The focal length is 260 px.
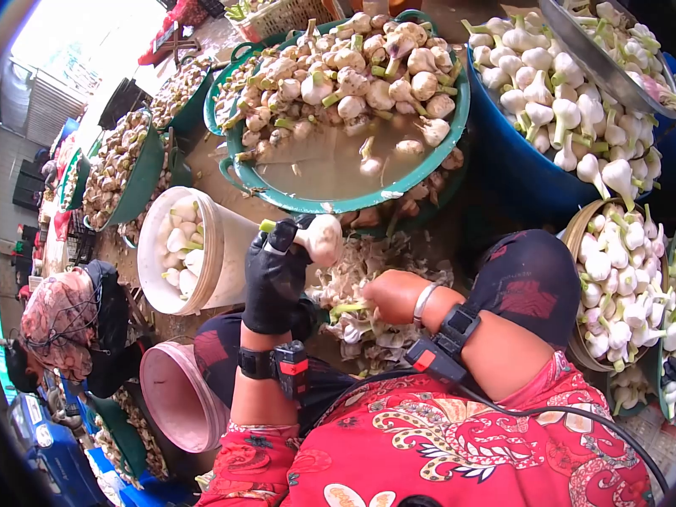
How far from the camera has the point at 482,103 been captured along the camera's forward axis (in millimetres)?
416

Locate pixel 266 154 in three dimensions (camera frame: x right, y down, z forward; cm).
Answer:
(-15.5, -20.7, 50.8)

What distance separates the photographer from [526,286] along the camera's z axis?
0.242 m

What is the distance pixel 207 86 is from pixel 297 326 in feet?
4.003

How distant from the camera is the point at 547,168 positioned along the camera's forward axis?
346 millimetres

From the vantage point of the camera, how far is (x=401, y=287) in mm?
306

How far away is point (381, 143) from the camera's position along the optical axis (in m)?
0.441

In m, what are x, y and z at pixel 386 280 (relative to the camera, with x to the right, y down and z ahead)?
(0.061, 0.035, 0.325)

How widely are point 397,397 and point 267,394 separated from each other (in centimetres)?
15.2

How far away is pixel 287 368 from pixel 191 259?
0.458 meters

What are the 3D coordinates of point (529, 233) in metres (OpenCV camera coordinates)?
(0.254, -0.024, 0.278)

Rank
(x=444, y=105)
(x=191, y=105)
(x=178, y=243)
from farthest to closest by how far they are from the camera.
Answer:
1. (x=191, y=105)
2. (x=178, y=243)
3. (x=444, y=105)

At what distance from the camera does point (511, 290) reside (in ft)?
0.853

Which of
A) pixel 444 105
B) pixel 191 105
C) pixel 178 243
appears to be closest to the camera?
pixel 444 105

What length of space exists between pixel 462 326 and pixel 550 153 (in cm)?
37.8

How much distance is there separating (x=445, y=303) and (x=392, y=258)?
0.404 m

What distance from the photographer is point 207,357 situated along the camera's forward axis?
354mm

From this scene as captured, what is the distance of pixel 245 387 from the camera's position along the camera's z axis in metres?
0.272

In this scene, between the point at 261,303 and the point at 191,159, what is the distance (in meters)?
1.131

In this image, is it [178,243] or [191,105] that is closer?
[178,243]

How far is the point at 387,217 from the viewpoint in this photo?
577mm

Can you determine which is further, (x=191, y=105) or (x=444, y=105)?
(x=191, y=105)
